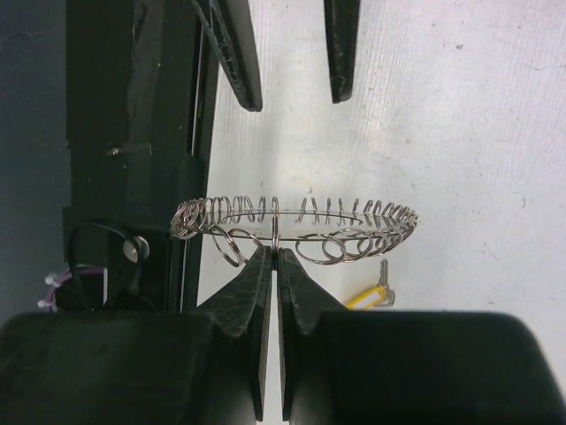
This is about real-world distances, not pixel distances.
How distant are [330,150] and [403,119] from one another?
0.076 metres

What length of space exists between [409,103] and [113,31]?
29.7 centimetres

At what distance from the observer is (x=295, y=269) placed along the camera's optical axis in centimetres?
11.3

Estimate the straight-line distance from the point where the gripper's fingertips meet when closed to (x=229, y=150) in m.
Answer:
0.227

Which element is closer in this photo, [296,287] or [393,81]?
[296,287]

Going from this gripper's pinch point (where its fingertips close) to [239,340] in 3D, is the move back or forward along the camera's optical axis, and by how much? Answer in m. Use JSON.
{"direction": "back", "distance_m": 0.105}

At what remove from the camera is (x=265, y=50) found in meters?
0.332

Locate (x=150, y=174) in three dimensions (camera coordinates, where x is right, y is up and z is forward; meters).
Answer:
(-0.138, 0.039, 0.368)

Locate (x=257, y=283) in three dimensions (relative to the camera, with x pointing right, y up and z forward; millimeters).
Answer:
(-7, -21, 100)

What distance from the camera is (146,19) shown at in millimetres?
336

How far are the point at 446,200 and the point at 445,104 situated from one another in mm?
92

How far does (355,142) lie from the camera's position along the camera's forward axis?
0.342 m

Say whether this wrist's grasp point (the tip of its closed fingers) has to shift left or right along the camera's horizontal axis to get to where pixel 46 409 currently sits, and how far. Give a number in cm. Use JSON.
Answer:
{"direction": "left", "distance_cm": 1.6}

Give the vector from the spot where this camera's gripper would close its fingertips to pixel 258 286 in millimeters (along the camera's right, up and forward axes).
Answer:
(-3, -2, -51)

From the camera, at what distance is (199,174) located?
367 millimetres

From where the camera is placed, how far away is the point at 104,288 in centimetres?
39.9

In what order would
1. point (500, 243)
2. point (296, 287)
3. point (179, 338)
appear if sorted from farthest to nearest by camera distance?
point (500, 243)
point (296, 287)
point (179, 338)

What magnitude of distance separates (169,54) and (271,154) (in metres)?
0.141

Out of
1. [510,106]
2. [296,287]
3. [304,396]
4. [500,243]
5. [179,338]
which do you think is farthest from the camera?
[500,243]

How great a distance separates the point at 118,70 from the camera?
348 mm

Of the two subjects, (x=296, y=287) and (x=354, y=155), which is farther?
(x=354, y=155)

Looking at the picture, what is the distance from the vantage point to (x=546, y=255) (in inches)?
13.62

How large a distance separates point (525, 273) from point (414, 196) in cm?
14.1

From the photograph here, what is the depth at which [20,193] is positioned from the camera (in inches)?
15.28

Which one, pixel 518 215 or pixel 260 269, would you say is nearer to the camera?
pixel 260 269

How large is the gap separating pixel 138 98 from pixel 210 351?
364 millimetres

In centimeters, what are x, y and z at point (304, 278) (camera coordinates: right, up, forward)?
(0.7, -2.0, 10.5)
